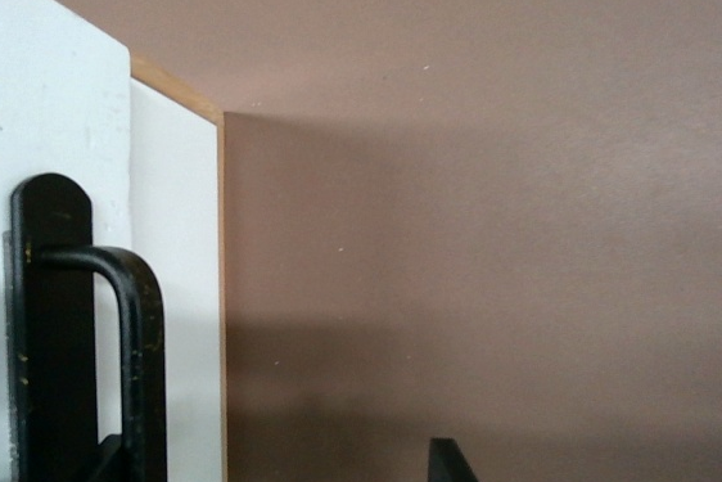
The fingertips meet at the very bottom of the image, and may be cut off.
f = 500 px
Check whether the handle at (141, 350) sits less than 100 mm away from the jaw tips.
yes
